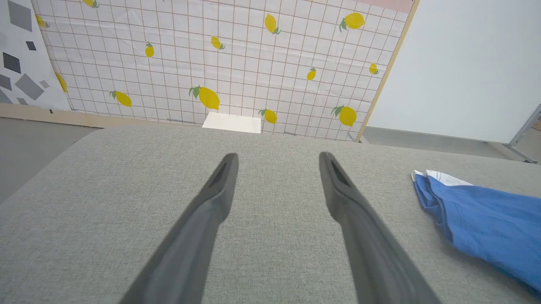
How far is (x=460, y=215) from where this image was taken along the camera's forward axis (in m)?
0.212

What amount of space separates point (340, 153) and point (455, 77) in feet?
3.532

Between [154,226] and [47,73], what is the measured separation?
95.5 cm

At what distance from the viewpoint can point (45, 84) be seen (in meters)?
0.751

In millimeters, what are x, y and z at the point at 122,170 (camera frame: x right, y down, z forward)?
(-182, 35, 252)

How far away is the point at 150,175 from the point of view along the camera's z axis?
0.811 ft

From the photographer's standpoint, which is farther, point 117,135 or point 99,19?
point 99,19

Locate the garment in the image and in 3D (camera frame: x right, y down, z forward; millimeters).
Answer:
(486, 219), at (237, 85, 211)

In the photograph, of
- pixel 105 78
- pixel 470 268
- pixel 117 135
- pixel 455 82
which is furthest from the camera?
pixel 455 82

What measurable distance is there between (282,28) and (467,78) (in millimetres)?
1000

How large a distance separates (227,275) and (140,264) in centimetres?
7.2

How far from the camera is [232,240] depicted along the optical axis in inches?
7.49

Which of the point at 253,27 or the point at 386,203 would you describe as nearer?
the point at 386,203

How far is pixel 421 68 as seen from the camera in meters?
0.953

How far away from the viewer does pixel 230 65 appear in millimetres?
747

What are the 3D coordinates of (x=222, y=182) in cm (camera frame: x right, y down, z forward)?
(-1.9, 1.6, 8.4)

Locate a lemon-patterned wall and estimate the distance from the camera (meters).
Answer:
(211,63), 0.740 meters

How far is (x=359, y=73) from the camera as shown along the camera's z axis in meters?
0.781

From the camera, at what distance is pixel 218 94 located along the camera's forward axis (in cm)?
80.6
